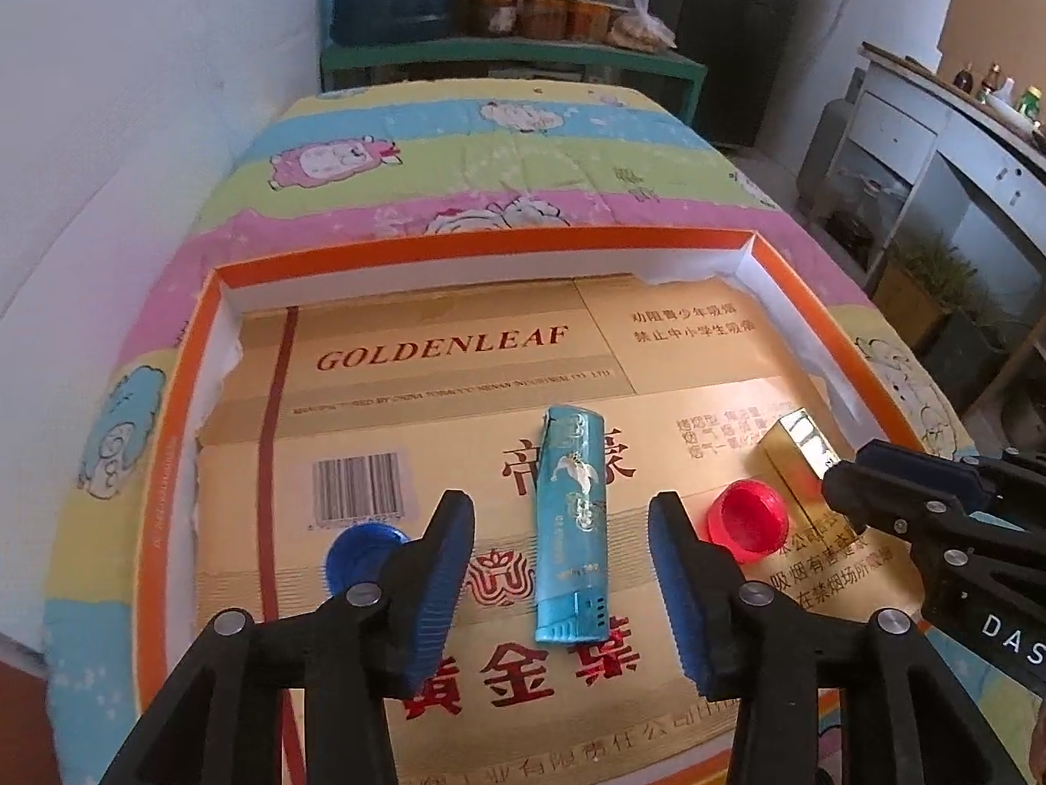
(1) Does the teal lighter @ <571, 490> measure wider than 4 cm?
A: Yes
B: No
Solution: B
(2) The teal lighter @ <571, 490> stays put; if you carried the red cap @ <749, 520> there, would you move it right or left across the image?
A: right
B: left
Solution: B
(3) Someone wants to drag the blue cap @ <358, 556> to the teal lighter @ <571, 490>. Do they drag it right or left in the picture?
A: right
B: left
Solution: A
